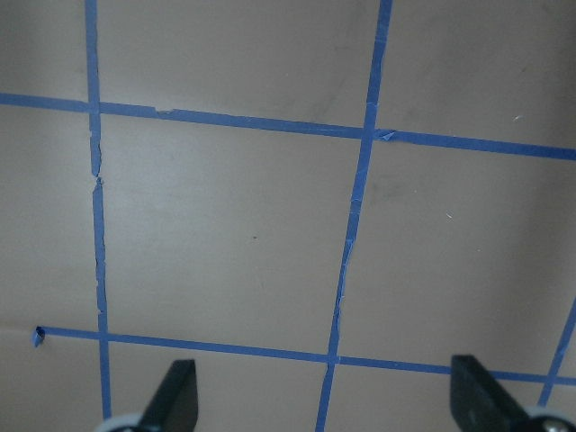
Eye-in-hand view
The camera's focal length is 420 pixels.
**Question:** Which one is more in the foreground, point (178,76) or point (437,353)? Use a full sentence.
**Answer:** Of point (437,353) and point (178,76), the one nearer the lens is point (178,76).

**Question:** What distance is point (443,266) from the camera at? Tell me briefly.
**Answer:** The camera depth at point (443,266) is 40.8 cm.

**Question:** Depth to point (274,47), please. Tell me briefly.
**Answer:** From the lens, point (274,47) is about 35.0 cm away.

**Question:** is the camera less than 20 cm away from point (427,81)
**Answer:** no

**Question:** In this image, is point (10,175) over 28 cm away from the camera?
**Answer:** yes

